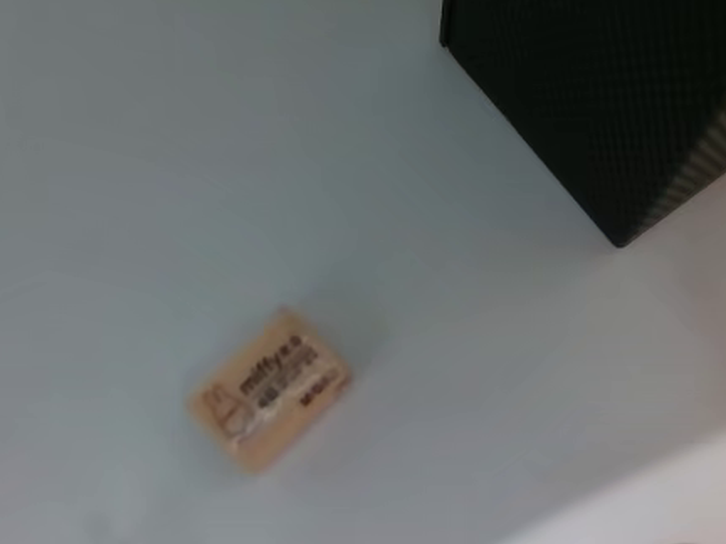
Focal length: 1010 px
In camera coordinates, point <412, 125> has a depth of 0.253 m.
The range from the camera to point <42, 245> is 0.243 m.
Of point <595, 62> and point <318, 177>, the camera is farther from point <318, 177>.
Point <578, 135> lies at roughly 0.221 m from the camera.
The vector from point <226, 434> to point <320, 512> has a length of 0.027 m.
